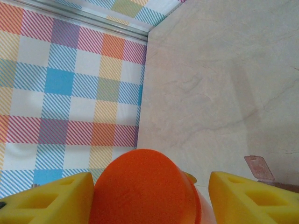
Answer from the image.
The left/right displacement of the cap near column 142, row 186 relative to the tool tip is 0.3 cm to the left.
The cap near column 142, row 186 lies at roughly 8.2 cm from the camera.
